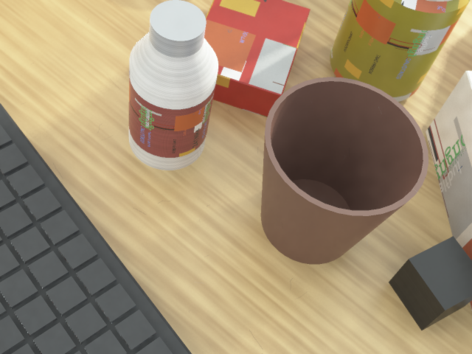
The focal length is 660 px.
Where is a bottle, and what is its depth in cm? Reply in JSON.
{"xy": [171, 87], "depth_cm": 36.4}
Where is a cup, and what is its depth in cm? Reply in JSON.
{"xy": [336, 167], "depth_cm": 42.4}
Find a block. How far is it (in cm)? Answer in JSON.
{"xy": [435, 282], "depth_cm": 37.6}
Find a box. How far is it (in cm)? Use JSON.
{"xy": [254, 49], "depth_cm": 46.0}
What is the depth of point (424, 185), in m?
0.454
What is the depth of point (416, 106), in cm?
49.1
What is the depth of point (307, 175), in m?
0.435
